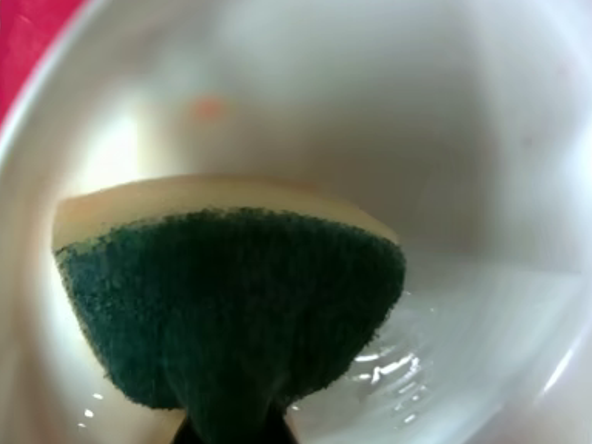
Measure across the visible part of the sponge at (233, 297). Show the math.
Real size ≈ 5.6 cm
Opposite edges: (78, 197), (345, 369)
Size in the image = √((345 - 78)² + (369 - 197)²) = 318 px
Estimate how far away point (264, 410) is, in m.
0.082
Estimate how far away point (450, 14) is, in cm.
9.8
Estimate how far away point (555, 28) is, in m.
0.107
